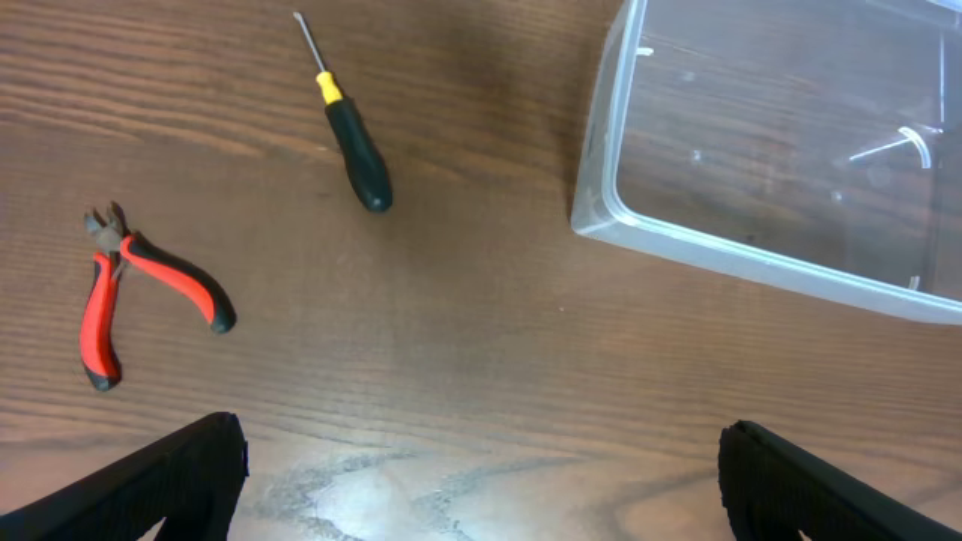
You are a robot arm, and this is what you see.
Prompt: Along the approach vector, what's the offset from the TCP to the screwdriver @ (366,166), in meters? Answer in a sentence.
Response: Along where the gripper points, the separation between its tips and the screwdriver @ (366,166) is 0.241 m.

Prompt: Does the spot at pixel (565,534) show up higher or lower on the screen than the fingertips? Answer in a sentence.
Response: In the shot, the spot at pixel (565,534) appears lower than the fingertips.

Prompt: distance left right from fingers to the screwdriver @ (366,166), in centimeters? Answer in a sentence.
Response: To line the gripper up with the screwdriver @ (366,166), it needs to move 7.6 cm left.

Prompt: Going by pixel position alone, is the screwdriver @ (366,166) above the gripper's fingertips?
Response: Yes.

